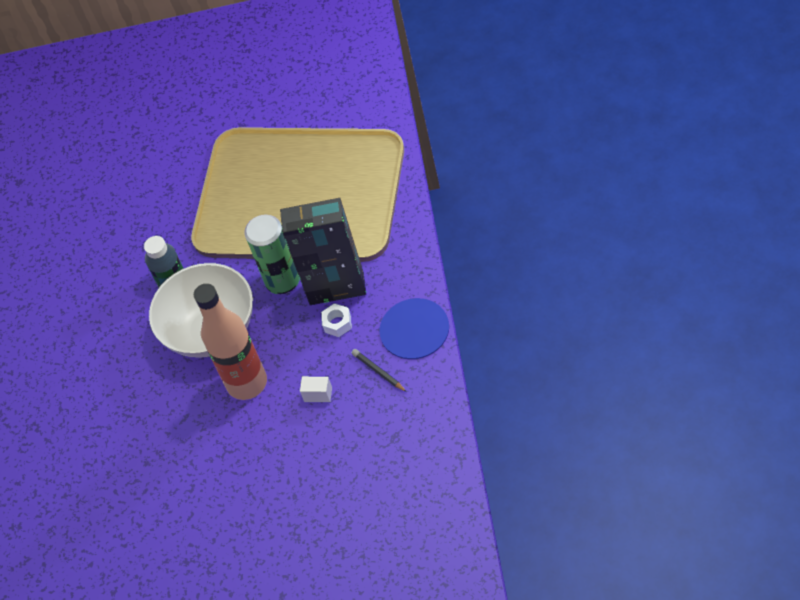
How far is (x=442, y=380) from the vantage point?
218.0 cm

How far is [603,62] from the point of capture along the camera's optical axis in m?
3.239

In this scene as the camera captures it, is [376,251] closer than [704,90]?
Yes

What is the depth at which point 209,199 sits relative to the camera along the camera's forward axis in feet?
7.917

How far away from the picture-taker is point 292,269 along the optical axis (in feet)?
7.442

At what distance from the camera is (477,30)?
3.340 metres

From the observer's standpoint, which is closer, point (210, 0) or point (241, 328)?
point (241, 328)

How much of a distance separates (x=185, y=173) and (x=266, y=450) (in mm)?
519

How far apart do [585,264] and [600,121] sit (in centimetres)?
34.5

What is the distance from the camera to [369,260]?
2306mm

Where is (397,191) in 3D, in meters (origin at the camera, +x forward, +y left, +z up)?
(2.367, 0.004, 0.163)

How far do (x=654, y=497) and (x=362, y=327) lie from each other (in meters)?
0.731

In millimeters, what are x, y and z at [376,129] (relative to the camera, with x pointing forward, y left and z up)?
(2425, 36, 263)

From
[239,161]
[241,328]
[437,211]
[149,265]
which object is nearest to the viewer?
[241,328]

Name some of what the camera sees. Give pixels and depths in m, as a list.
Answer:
- bowl [182,311]: 2.295 m
- tray [296,177]: 2.410 m

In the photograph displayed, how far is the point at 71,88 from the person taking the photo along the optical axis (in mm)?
2588

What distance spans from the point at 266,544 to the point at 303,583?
3.08 inches

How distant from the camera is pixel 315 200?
7.810 feet
